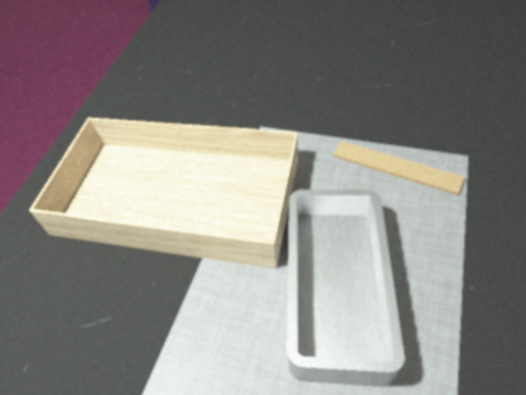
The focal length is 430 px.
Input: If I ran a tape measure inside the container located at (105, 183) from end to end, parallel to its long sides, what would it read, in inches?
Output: approximately 9in
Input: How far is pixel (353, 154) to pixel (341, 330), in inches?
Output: approximately 8in
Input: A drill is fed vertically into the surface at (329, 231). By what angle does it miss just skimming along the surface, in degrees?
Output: approximately 90 deg
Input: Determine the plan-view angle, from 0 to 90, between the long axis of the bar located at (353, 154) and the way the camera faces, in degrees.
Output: approximately 57 deg
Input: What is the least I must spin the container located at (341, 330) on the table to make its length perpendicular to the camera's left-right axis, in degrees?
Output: approximately 8 deg
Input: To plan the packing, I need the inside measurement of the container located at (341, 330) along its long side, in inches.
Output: approximately 6in
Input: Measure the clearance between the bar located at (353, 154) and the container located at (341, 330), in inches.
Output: approximately 2in
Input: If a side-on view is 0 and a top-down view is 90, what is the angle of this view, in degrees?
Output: approximately 51 deg
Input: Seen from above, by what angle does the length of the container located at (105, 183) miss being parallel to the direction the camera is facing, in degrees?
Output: approximately 74 deg
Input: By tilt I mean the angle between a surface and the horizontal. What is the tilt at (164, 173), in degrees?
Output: approximately 0 deg
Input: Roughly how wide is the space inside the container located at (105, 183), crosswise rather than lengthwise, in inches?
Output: approximately 5in
